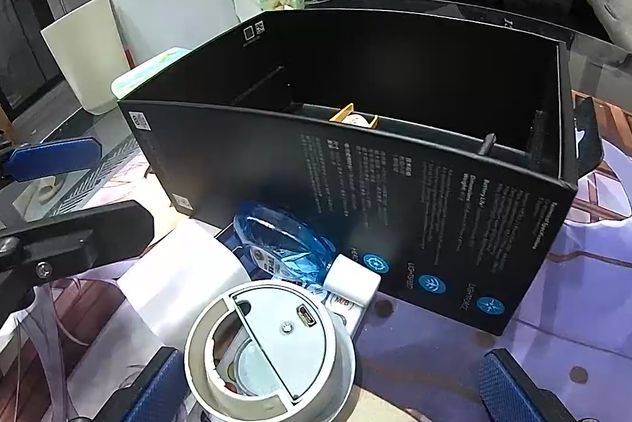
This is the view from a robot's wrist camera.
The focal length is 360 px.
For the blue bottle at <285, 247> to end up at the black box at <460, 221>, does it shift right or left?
Right.
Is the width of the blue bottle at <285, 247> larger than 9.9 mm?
Yes.
